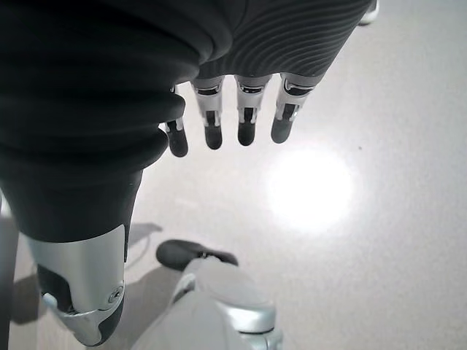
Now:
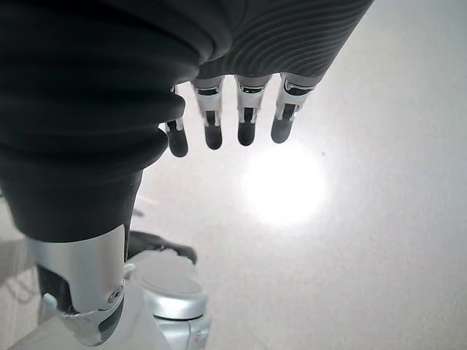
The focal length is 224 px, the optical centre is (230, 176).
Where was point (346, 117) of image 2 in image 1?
[379, 109]
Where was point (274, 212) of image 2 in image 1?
[314, 213]
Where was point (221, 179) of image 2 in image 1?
[255, 182]
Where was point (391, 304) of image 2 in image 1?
[454, 304]
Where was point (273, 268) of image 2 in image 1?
[319, 272]
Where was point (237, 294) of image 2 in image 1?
[283, 301]
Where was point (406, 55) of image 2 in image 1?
[435, 40]
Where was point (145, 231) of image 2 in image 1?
[185, 239]
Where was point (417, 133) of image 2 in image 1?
[458, 118]
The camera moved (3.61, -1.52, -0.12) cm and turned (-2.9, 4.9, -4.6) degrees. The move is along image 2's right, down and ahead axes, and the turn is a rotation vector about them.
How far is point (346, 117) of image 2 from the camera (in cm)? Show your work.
Match in image 1: (379, 109)
Lens distortion: small
Without the rotation = (379, 109) rotated by (2.9, -4.9, 4.6) degrees = (360, 111)
Shift in x = 360 - 346 = 14 px
Pixels from centre = 360 - 230 = 130 px
Depth = (focal length * move right - pixels from centre * move ahead) / shift = (224 * 3.61 - 130 * (-0.12)) / 14 = (808.64 - (-15.6)) / 14 = 824.24 / 14 = 58.9 cm
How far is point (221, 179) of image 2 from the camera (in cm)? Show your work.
Match in image 1: (255, 182)
Lens distortion: small
Without the rotation = (255, 182) rotated by (2.9, -4.9, 4.6) degrees = (236, 172)
Shift in x = 236 - 221 = 15 px
Pixels from centre = 236 - 230 = 6 px
Depth = (focal length * move right - pixels from centre * move ahead) / shift = (224 * 3.61 - 6 * (-0.12)) / 15 = (808.64 - (-0.72)) / 15 = 809.36 / 15 = 54.0 cm
